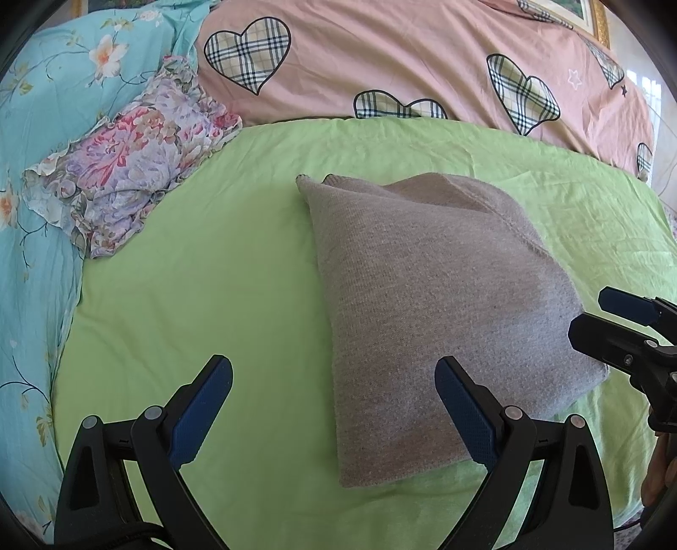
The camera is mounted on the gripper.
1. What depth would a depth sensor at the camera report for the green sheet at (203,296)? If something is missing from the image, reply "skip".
23.7 cm.
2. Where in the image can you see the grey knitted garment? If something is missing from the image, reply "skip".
(432,305)
